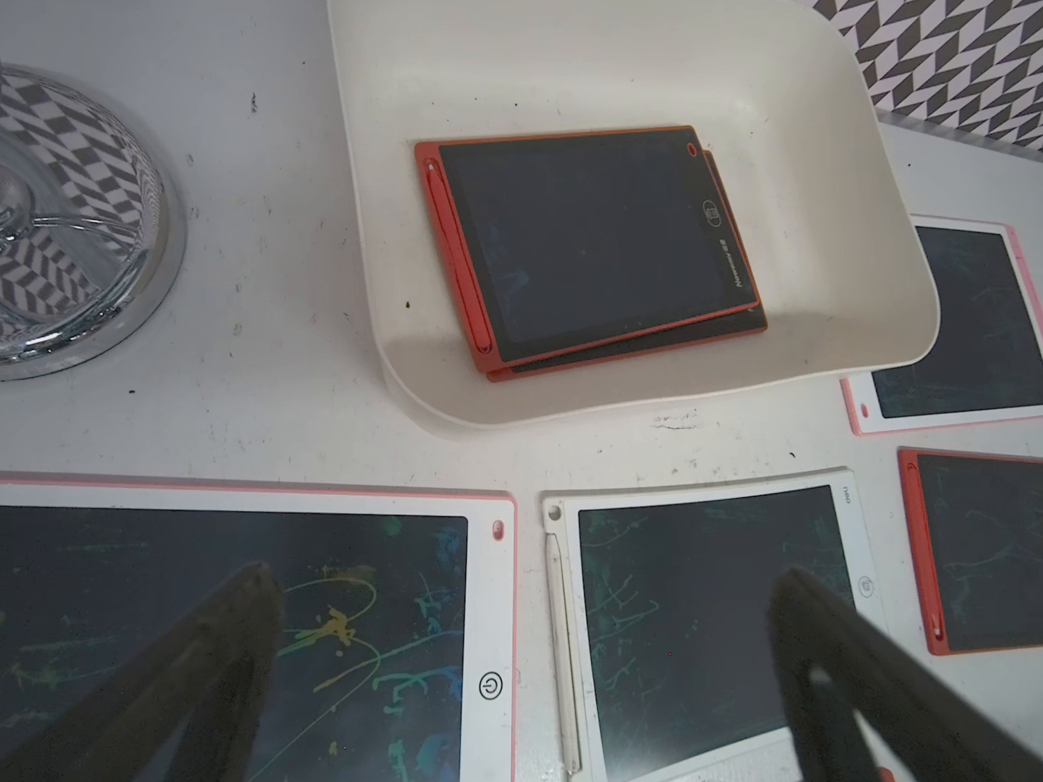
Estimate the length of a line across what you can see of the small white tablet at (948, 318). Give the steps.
True span ≈ 20.0 cm
Opposite edges: (938, 217), (959, 424)
Span in the image = √((959 − 938)² + (424 − 217)²) = 208 px
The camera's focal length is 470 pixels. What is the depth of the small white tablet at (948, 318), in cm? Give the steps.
Distance from the camera = focal length × true span ÷ span in the image = 470 × 20.0 ÷ 208 = 45.2 cm
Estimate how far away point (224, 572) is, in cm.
24.2
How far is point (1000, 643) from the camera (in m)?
0.36
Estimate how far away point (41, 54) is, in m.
0.28
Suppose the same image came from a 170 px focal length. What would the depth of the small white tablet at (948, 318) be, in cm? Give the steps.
Distance from the camera = focal length × true span ÷ span in the image = 170 × 20.0 ÷ 208 = 16.3 cm
